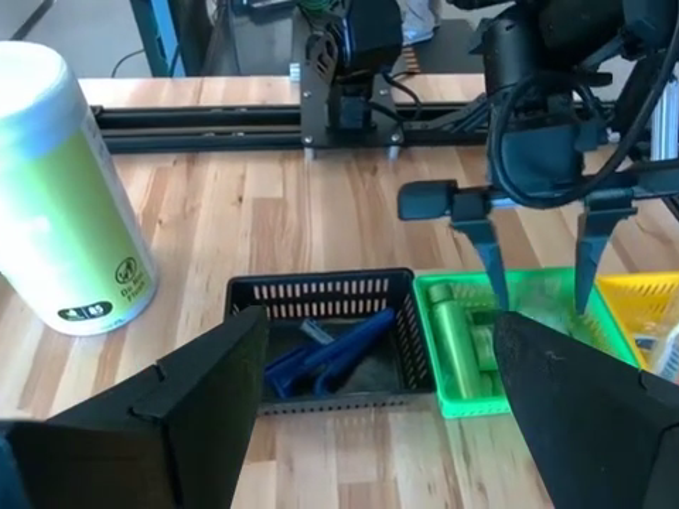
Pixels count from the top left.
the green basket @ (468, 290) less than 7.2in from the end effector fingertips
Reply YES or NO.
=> NO
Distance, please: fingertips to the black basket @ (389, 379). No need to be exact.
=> 29cm
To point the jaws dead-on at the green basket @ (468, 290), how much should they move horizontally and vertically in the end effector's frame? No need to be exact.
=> 10cm right and 10cm down
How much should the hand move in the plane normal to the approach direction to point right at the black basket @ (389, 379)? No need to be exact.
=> 3cm right and 17cm down
